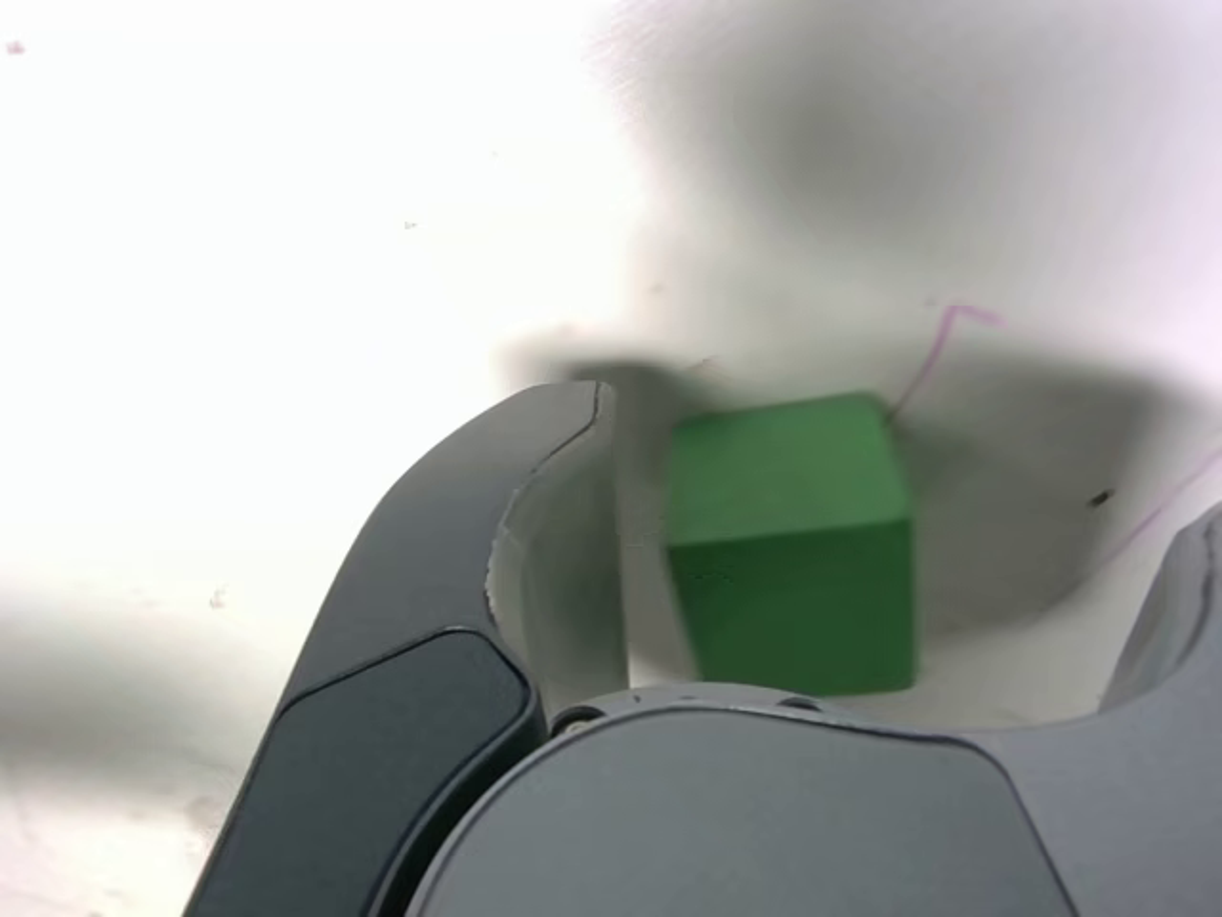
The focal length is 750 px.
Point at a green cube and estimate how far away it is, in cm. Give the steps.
Position in the image: (787, 501)
Opposite edges: (669, 551), (911, 542)
Size in the image = sqrt((911 - 669)^2 + (551 - 542)^2) = 242 px
Real size ≈ 3.8 cm
Distance = focal length * real size / size in the image = 750 * 3.8 / 242 = 11.8 cm
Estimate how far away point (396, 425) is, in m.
0.162
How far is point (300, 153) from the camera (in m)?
0.132
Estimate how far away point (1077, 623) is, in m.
0.170
